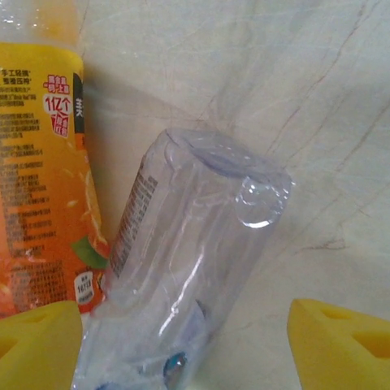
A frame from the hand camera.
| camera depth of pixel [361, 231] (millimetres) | 126 |
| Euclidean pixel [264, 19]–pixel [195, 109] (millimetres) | 45 |
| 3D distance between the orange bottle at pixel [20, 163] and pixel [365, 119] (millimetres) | 135 |
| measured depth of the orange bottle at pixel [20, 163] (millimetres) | 128 |
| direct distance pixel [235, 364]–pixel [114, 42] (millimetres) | 175 |
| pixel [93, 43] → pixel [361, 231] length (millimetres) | 154 |
